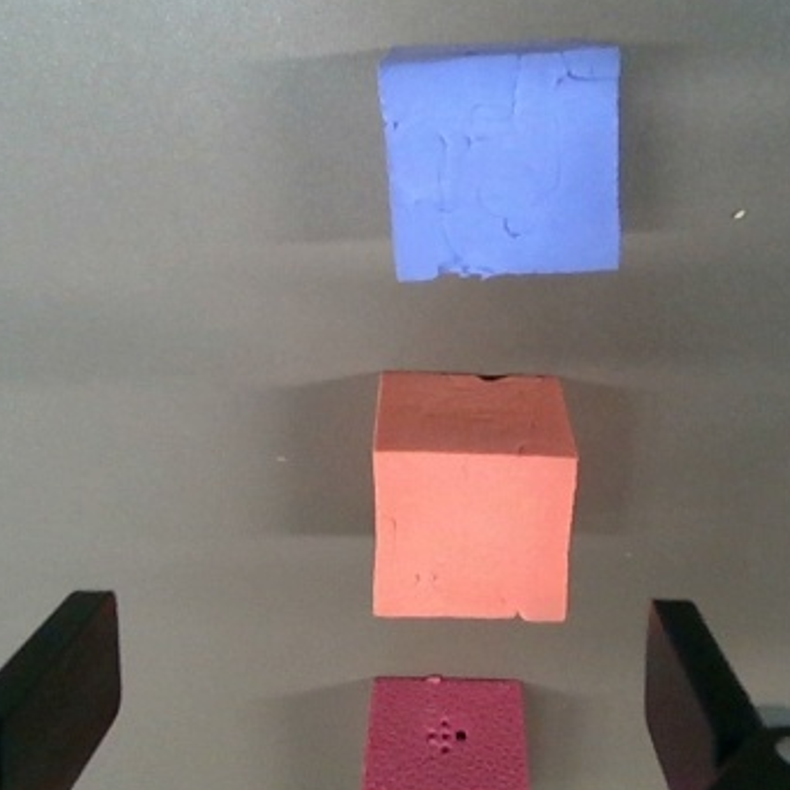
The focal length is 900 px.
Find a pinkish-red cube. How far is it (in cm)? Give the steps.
Pixel: (445, 765)
Endpoints: (364, 766), (529, 766)
Size in the image = 529 - 364 = 165 px
Actual size: about 6.0 cm
Distance from the camera = focal length * actual size / size in the image = 900 * 6.0 / 165 = 32.7 cm
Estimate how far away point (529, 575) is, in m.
0.28
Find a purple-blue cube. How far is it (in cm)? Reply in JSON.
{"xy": [506, 161], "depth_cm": 23.6}
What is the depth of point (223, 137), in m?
0.29
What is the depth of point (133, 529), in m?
0.34
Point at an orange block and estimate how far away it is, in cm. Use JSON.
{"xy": [478, 494], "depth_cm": 27.0}
